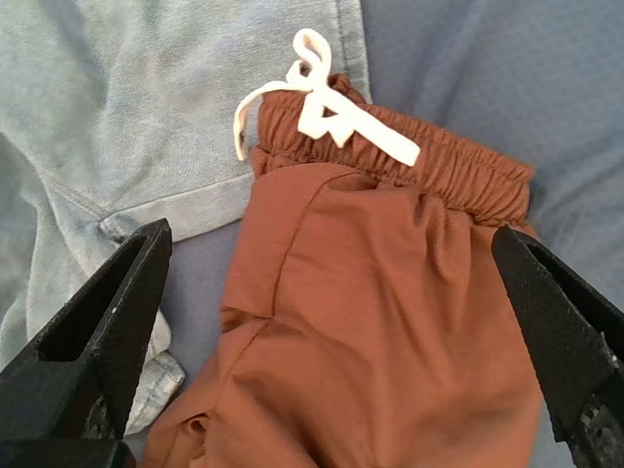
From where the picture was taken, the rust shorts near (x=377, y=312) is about 9.4 in away.
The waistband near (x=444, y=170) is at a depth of 9.0 in.
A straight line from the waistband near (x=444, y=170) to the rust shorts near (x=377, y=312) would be 3.4 in long.
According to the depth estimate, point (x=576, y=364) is 3.1 in from the camera.
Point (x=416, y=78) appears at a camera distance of 11.3 in.
